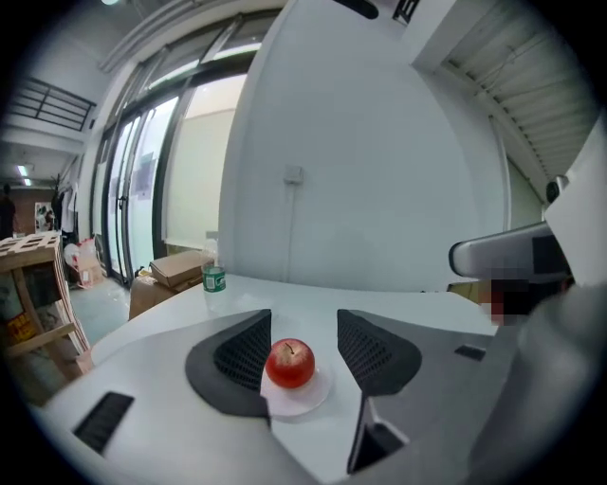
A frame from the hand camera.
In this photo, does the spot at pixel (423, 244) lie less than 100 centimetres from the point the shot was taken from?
yes
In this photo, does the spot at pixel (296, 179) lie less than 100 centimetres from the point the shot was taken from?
yes
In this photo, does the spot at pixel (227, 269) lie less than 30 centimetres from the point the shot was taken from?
no
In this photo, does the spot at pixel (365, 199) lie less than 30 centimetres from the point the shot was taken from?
no
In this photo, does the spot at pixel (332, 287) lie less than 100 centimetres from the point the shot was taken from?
yes
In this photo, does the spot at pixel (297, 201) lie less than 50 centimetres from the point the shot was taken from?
no
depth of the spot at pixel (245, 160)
63 centimetres
